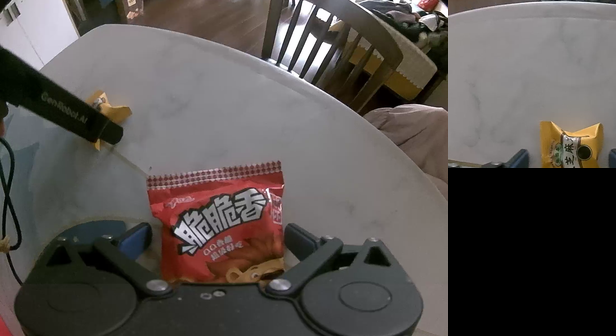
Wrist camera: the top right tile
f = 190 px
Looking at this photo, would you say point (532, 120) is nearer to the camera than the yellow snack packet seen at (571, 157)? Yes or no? No
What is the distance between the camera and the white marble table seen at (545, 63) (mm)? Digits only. 191
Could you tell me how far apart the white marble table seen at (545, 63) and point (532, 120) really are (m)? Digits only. 0.057
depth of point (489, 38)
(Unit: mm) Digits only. 215
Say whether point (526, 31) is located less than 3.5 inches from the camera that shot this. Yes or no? No
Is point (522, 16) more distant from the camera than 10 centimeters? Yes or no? Yes
